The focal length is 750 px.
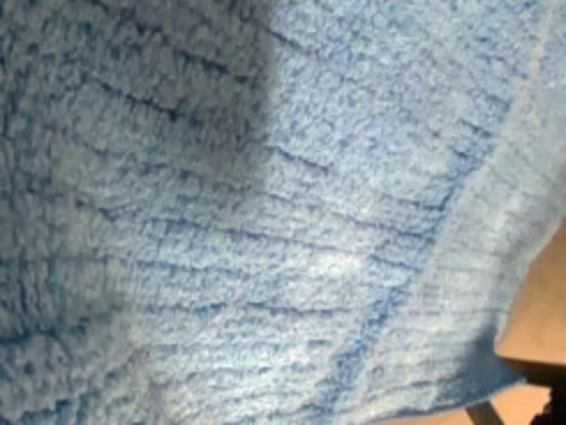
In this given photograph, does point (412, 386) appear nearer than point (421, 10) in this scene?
No

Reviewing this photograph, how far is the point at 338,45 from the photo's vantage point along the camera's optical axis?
122mm

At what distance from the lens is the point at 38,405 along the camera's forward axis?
0.092m

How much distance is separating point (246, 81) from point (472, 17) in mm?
68

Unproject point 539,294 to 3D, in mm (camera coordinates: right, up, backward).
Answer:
(120, -40, -390)

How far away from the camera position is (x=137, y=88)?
8.9cm

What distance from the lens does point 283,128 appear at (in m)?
0.120

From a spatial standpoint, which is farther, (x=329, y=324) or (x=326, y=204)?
(x=329, y=324)

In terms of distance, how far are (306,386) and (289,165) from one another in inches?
2.84

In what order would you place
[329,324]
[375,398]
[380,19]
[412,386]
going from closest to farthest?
[380,19] → [329,324] → [375,398] → [412,386]

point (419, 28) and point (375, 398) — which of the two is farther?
point (375, 398)

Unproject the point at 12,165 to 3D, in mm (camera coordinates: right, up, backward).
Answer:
(-29, 5, -77)

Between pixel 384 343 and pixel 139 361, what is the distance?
0.105 meters

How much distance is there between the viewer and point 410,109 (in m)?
0.154

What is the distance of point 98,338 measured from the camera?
3.96 inches

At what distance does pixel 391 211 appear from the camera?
0.171 m

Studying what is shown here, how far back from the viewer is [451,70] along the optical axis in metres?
0.161

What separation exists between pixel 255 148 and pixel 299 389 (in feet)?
0.262

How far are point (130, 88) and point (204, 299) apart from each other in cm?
4.7

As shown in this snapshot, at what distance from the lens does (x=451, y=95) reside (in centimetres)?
16.7

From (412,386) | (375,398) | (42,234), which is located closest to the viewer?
(42,234)

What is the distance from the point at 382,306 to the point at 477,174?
0.040 meters

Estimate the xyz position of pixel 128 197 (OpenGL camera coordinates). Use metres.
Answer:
(-0.020, 0.002, -0.097)
